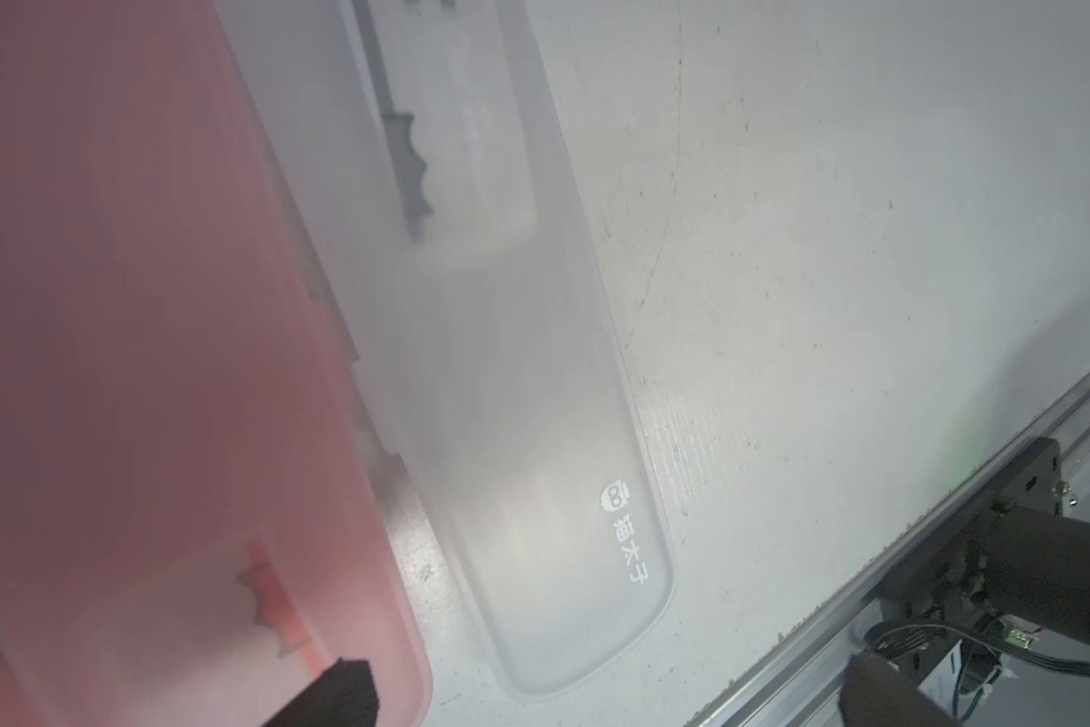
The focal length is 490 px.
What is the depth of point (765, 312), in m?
0.224
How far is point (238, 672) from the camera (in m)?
0.137
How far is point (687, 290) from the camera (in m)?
0.202
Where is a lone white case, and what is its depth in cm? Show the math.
Location: (507, 377)
Edge pixels: (344, 321), (587, 231)
Size in the image = sqrt((587 - 344)**2 + (321 - 231)**2) = 259 px
True size ~ 8.6 cm
Depth = focal length * true size / size in the image = 490 * 8.6 / 259 = 16.3 cm
